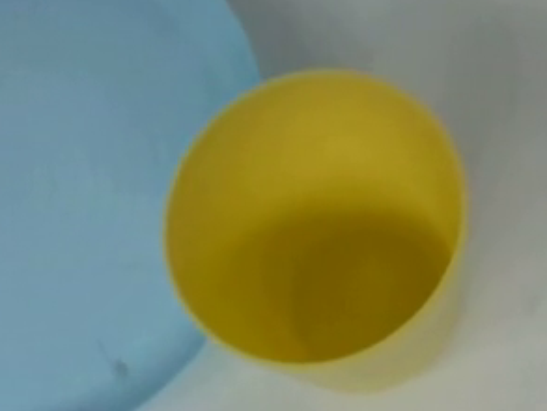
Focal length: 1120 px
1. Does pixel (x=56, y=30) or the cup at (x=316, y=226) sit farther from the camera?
My answer is pixel (x=56, y=30).
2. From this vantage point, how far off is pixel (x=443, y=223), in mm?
Its depth is about 328 mm.
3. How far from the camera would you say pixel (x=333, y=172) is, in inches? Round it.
13 in from the camera.
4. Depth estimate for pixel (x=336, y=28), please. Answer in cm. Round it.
Somewhere near 39 cm.
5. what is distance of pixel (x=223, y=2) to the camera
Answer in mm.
Close to 396 mm.
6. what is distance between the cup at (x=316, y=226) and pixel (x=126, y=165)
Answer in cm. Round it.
Best guess: 8 cm.
